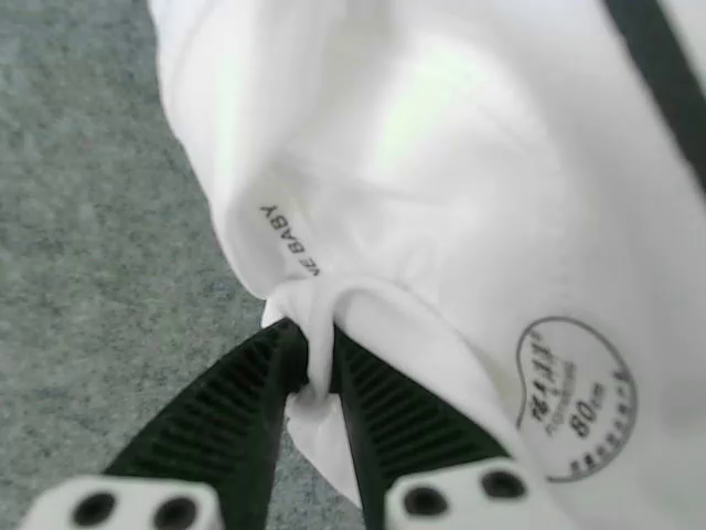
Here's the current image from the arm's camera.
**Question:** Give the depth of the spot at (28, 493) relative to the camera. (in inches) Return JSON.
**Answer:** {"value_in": 5.5}

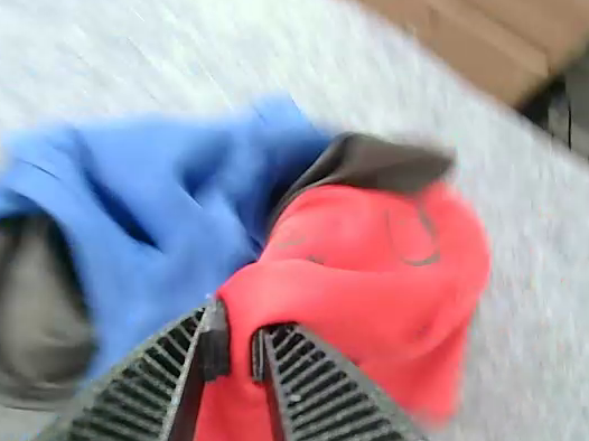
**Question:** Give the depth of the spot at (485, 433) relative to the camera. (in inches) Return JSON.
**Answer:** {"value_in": 12.3}

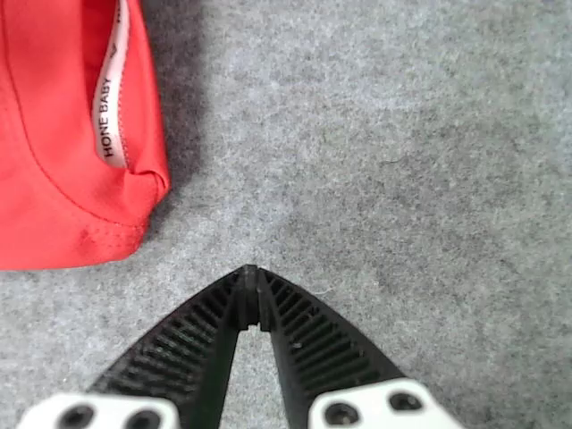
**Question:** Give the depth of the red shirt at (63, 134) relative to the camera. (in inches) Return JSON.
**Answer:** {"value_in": 5.2}

